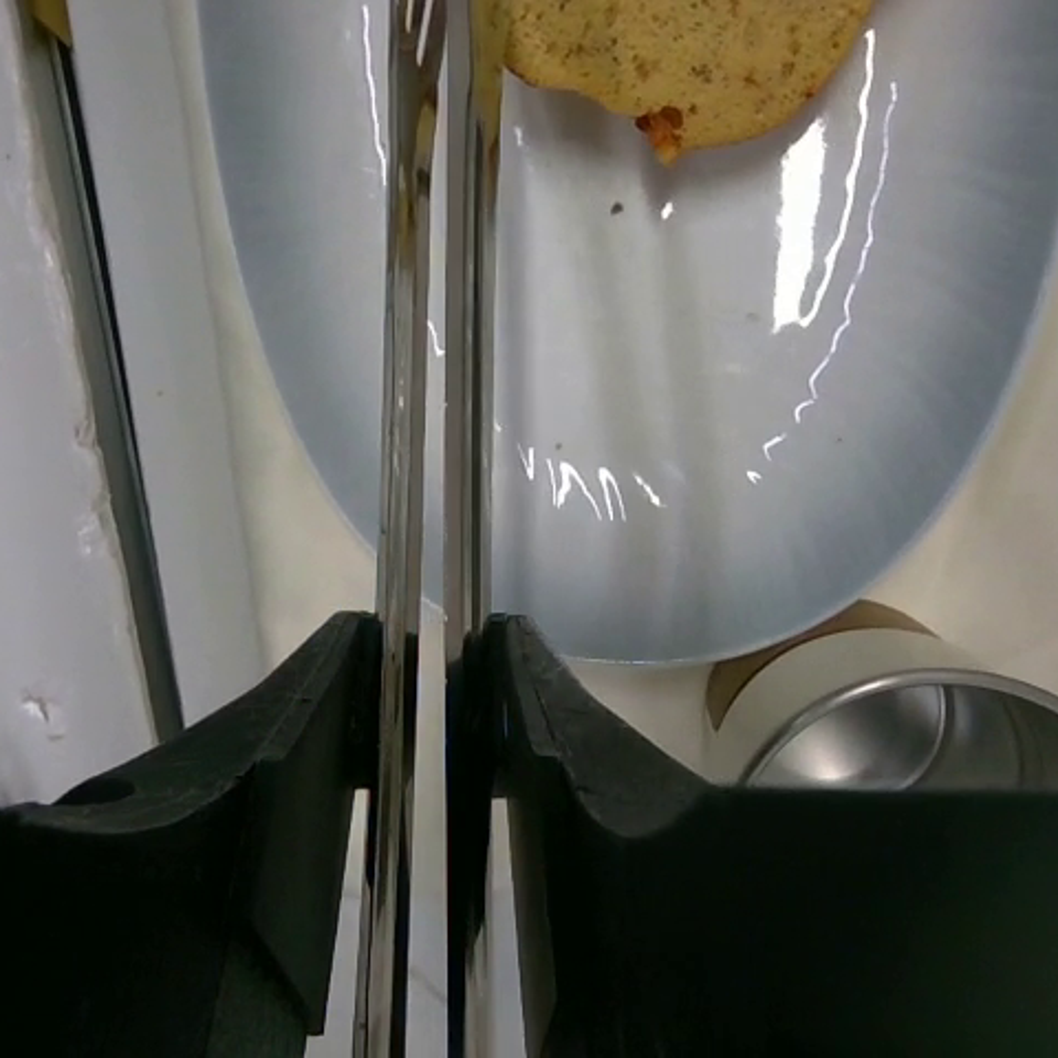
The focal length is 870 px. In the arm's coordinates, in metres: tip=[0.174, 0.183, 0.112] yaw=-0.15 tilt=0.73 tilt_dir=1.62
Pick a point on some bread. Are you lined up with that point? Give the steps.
Bread: at (704, 71)
Spot straight below the gripper: (497, 551)
Gap right in the picture ≈ 0.047 m
Gap up in the picture ≈ 0.112 m
Picture right, in the arm's axes = (cos(yaw), sin(yaw)) = (cos(-0.15), sin(-0.15)) = (0.989, -0.149)
Picture up, in the arm's axes = (-sin(yaw), cos(yaw)) = (0.149, 0.989)
Move = gap right · picture right + gap up · picture up = 0.047 · (0.989, -0.149) + 0.112 · (0.149, 0.989) = (0.063, 0.104) m
New position = tip + move = (0.174, 0.183) + (0.063, 0.104) = (0.237, 0.287) m
Distance to move = √(0.063² + 0.104²) = 0.122 m
Lined up (within 0.02 m)? 0.122 ≥ 0.02, so no
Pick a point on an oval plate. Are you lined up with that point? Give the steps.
Oval plate: at (763, 340)
Spot straight below the gripper: (497, 551)
Gap right in the picture ≈ 0.065 m
Gap up in the picture ≈ 0.054 m
Picture right, in the arm's axes = (cos(yaw), sin(yaw)) = (cos(-0.15), sin(-0.15)) = (0.989, -0.149)
Picture up, in the arm's axes = (-sin(yaw), cos(yaw)) = (0.149, 0.989)
Move = gap right · picture right + gap up · picture up = 0.065 · (0.989, -0.149) + 0.054 · (0.149, 0.989) = (0.072, 0.044) m
New position = tip + move = (0.174, 0.183) + (0.072, 0.044) = (0.246, 0.227) m
Distance to move = √(0.072² + 0.044²) = 0.084 m
Lined up (within 0.02 m)? 0.084 ≥ 0.02, so no
